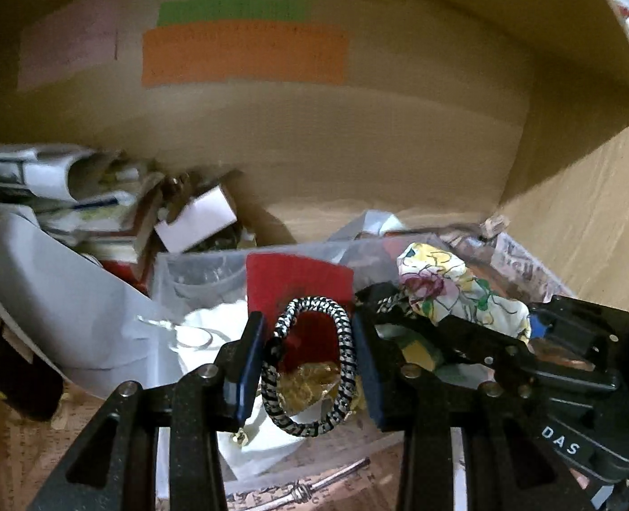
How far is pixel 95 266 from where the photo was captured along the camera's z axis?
0.165m

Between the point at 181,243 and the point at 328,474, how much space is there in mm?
220

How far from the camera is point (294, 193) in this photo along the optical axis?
0.313 m

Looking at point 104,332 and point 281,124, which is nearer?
point 104,332

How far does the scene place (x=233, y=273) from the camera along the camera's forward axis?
0.753 ft

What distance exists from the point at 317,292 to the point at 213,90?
0.212m

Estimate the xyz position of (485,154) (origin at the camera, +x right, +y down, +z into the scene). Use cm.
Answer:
(25.4, -14.8, 33.4)

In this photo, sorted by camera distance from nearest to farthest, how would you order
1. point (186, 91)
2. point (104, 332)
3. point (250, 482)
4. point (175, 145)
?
1. point (250, 482)
2. point (104, 332)
3. point (186, 91)
4. point (175, 145)

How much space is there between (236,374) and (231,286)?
0.569 feet

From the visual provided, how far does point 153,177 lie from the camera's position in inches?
8.62

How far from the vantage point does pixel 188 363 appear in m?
0.137

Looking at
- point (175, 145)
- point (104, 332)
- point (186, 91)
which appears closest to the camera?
point (104, 332)

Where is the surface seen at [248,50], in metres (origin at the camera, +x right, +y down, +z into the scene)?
(-0.062, -0.192, 0.201)

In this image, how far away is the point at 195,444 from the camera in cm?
4.8

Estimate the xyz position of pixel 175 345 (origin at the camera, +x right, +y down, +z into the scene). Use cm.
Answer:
(-8.0, 5.3, 13.9)

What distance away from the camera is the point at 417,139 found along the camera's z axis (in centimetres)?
30.2

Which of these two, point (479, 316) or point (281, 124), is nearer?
point (479, 316)

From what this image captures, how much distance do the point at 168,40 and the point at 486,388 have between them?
32.3cm

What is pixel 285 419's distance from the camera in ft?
0.320

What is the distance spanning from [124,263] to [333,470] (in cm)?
22.4

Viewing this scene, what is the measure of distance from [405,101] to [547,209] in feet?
0.885

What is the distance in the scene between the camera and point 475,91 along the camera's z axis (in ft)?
0.879

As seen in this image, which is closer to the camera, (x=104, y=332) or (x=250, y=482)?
(x=250, y=482)
